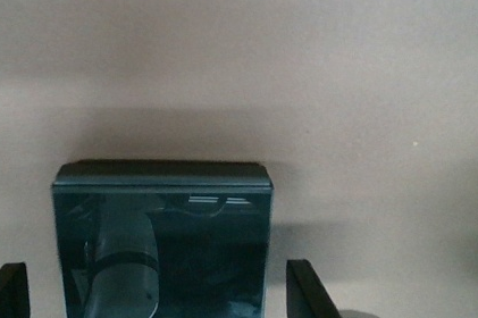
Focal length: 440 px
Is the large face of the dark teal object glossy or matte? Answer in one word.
Glossy
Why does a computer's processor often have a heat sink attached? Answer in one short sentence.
A heat sink draws heat away from the processor so that it doesn't overheat.
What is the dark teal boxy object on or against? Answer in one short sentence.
The dark teal boxy object is on or against a pale grey surface.
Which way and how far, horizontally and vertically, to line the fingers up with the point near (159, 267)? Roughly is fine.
Right 0.00 m; up 0.01 m.
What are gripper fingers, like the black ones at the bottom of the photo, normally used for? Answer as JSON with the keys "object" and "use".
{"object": "gripper fingers", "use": "grasping and holding things"}
